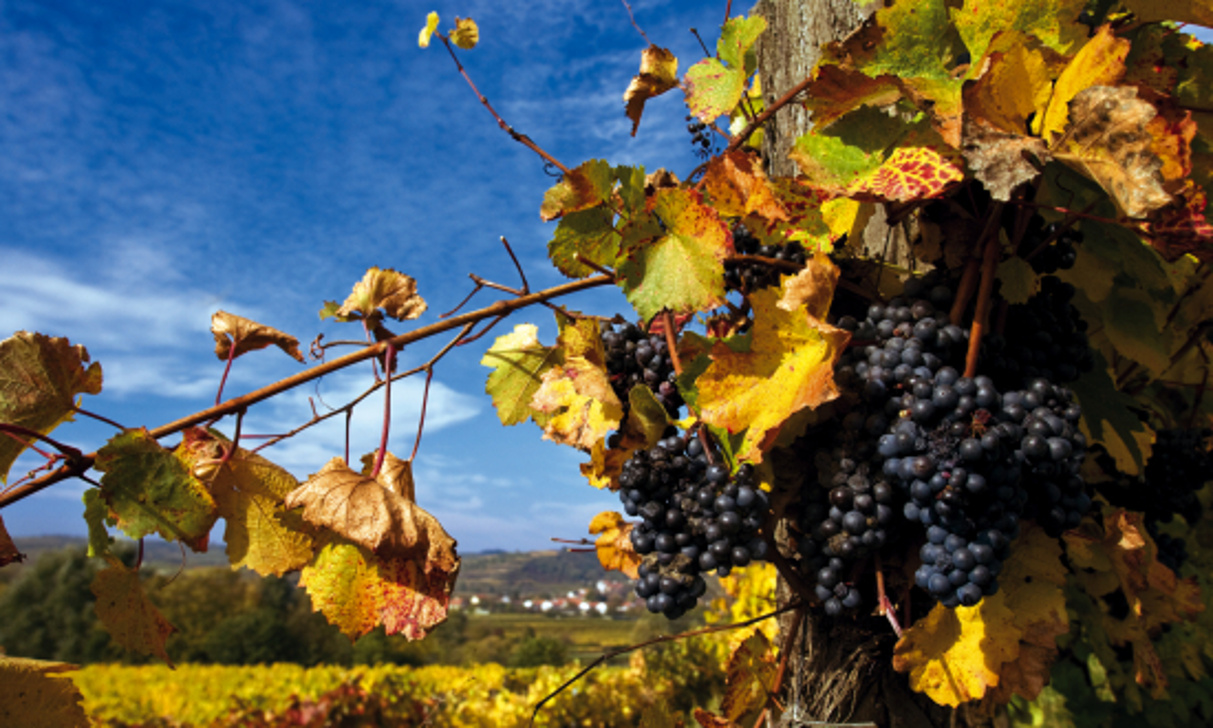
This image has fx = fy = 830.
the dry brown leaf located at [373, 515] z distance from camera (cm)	54.1
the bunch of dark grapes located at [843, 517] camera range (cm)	52.0
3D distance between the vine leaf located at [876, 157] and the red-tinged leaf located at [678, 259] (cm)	14.1
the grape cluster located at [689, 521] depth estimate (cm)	53.7
